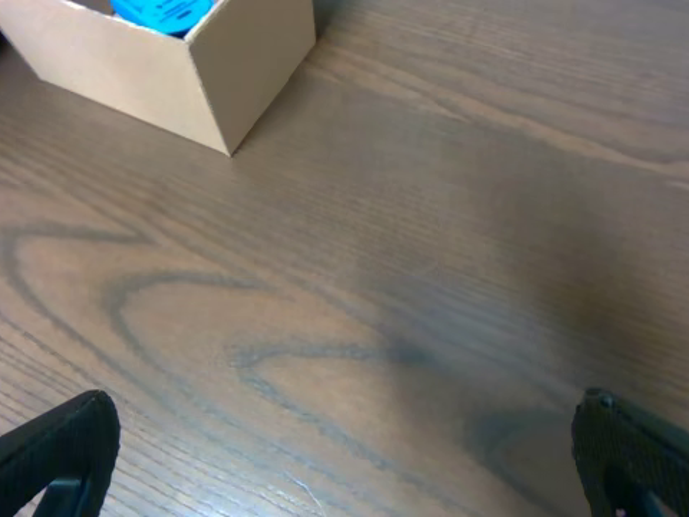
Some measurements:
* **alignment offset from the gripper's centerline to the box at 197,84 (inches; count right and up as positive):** -3.4, 2.0
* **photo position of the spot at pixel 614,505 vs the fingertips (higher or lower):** lower
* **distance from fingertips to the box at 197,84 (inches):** 9.6
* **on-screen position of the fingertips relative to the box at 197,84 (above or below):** below
